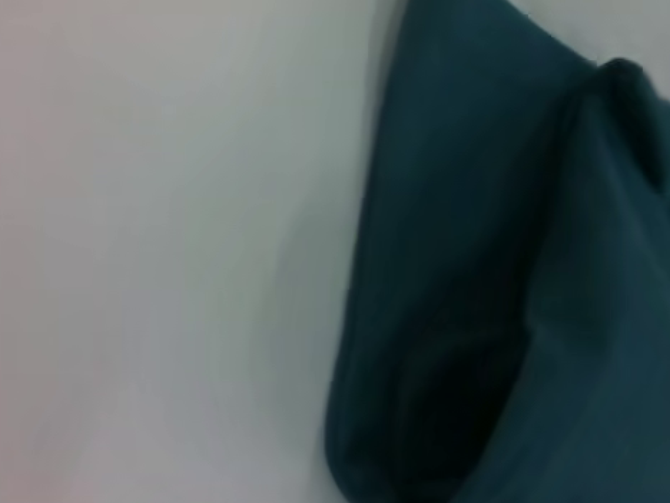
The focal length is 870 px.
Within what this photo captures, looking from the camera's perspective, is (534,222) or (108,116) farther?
(534,222)

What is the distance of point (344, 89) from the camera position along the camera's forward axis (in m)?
0.228

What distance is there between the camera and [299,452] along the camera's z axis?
0.204m

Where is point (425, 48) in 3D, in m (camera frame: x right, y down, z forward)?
(0.025, -0.056, 0.243)

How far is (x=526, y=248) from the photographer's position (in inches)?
9.92

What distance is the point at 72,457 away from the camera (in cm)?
17.2

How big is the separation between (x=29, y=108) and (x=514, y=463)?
5.11 inches

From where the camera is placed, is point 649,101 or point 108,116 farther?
point 649,101

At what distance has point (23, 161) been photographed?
175 mm

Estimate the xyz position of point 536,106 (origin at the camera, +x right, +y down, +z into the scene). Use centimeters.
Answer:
(6.2, -4.5, 26.9)

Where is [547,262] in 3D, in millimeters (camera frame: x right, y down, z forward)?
(59, 3, 241)

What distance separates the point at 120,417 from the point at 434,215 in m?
0.102

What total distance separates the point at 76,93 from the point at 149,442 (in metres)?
0.074

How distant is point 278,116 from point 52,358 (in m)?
0.080

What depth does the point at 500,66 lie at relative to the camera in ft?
0.857

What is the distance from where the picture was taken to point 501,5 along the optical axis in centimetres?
26.1

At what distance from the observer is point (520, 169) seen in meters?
0.260

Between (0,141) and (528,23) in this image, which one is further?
(528,23)

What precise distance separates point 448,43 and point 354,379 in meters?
0.100

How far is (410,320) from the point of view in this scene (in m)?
0.228
